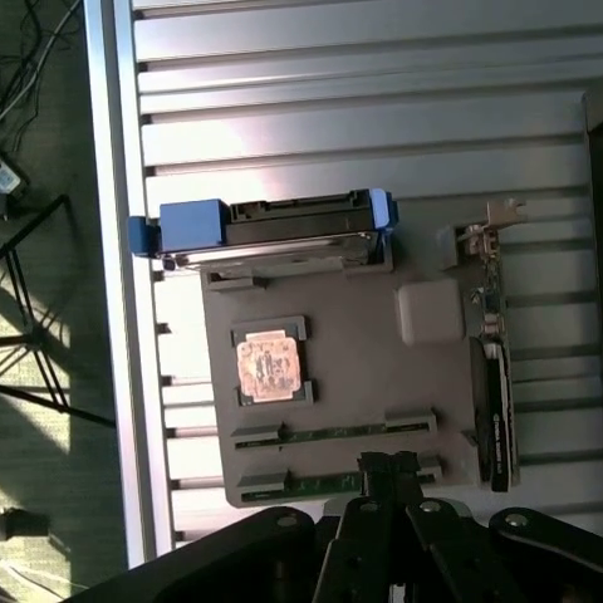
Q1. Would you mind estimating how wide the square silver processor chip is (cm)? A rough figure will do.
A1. 4

